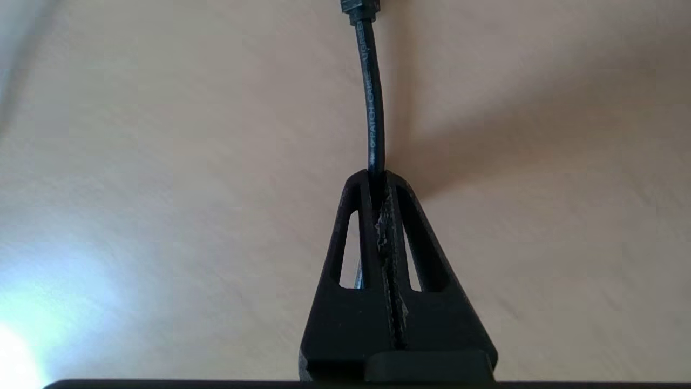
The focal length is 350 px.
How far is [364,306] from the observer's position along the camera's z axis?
8.1 centimetres

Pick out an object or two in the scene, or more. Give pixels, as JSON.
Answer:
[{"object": "ethernet cable", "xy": [374, 108]}]

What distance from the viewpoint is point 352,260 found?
0.148 metres

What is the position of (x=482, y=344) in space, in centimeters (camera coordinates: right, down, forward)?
(2.7, 3.0, 7.1)

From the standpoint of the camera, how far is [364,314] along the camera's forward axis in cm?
7.9

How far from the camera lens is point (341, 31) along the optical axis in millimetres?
117

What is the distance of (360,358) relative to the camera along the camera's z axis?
6.8 cm

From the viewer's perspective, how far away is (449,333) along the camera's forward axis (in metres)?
0.074

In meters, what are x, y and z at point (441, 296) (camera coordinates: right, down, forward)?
(0.022, 0.023, 0.083)

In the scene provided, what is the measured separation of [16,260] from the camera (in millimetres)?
163

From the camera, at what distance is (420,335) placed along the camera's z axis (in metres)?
0.074
